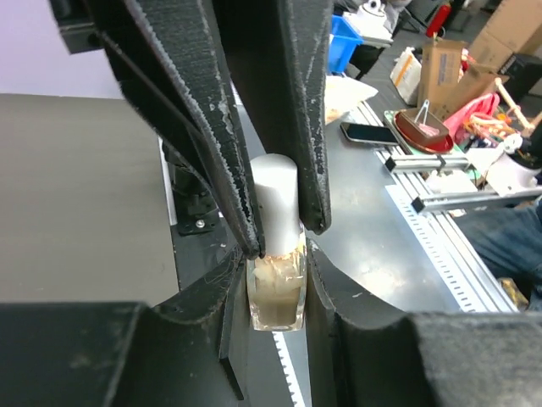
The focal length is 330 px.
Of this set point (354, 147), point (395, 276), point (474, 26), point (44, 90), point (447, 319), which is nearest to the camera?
point (447, 319)

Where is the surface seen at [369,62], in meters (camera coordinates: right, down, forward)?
(0.454, -0.681, 1.582)

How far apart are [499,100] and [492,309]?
2148mm

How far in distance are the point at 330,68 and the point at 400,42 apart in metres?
3.367

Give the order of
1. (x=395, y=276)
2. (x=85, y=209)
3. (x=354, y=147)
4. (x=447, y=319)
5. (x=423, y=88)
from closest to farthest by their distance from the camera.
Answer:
(x=447, y=319)
(x=85, y=209)
(x=395, y=276)
(x=354, y=147)
(x=423, y=88)

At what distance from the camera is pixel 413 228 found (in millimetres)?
683

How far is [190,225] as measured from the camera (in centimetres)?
53.4

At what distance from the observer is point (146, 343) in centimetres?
4.0

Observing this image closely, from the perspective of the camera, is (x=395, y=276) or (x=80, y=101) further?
(x=80, y=101)

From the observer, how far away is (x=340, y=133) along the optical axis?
0.831 metres

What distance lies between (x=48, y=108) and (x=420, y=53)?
3134 mm

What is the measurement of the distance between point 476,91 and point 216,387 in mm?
2711

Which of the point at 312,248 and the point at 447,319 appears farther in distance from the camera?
the point at 312,248

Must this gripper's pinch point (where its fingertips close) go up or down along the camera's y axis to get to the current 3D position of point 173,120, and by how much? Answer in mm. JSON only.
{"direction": "up", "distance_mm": 46}

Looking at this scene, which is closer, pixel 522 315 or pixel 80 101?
pixel 522 315

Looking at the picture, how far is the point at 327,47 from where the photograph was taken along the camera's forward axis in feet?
0.279

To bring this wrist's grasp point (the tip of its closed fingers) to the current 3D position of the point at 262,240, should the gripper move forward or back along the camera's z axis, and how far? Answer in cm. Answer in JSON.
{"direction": "back", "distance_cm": 5.3}

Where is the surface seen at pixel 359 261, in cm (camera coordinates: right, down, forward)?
(15.0, 10.2, 58.9)

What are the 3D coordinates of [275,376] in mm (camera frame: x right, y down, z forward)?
(0, 224, 429)

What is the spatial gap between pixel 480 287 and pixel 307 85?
0.692 meters

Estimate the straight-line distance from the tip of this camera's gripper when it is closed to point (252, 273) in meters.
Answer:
0.040

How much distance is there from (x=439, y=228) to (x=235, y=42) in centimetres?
71.0

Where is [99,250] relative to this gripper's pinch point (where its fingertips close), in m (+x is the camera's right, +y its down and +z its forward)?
(-0.255, 0.048, 0.325)

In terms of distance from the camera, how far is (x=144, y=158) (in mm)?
608

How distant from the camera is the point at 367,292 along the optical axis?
8.9 centimetres

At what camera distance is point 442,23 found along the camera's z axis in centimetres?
415.1

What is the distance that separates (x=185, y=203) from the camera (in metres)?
0.554
